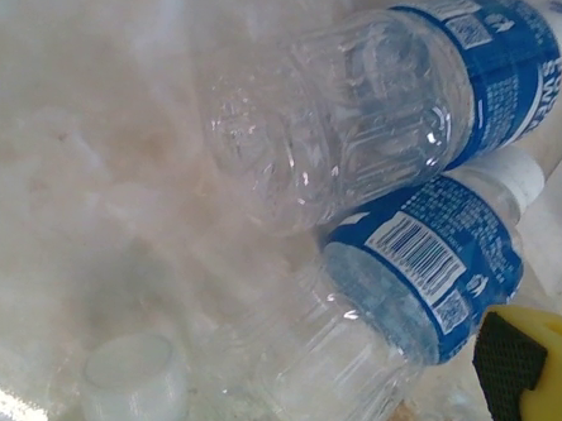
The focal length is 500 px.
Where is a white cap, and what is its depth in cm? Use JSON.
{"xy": [131, 381], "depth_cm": 14.9}
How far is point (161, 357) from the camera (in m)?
0.156
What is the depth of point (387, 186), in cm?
15.6
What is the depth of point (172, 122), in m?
0.183
